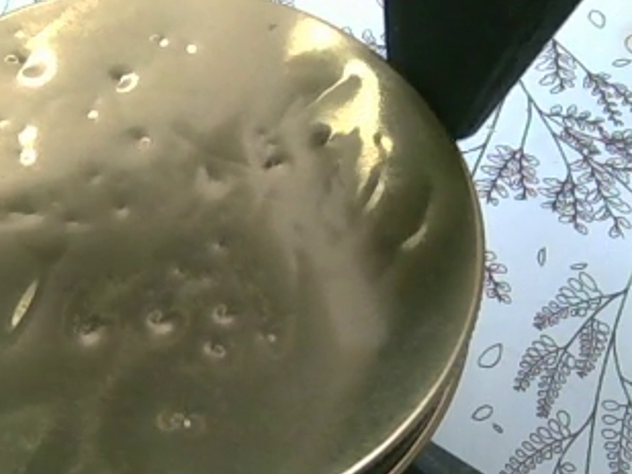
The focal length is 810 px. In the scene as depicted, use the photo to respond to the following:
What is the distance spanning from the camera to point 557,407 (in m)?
0.166

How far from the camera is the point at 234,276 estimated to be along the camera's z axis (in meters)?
0.093

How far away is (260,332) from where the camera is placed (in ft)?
0.293

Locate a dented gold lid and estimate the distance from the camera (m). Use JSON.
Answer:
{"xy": [142, 250], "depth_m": 0.093}

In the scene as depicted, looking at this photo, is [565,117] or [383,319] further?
[565,117]

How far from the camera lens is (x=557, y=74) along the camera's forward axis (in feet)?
0.728

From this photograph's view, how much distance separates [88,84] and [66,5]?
1.6 cm

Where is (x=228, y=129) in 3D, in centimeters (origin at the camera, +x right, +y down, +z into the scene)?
(-1.1, -1.4, 10.4)

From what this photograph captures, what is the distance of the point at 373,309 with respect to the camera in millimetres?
92

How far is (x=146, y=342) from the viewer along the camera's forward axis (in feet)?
0.285

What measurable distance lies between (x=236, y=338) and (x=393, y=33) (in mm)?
53

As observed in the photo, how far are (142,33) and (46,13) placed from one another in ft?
0.048

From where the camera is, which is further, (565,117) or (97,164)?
(565,117)

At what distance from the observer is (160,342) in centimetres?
8.7

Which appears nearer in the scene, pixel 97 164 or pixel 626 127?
pixel 97 164

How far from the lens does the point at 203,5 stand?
11.7 centimetres

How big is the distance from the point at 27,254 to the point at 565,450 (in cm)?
11.5

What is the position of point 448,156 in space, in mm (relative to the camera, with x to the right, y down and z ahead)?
(16, -10, 105)
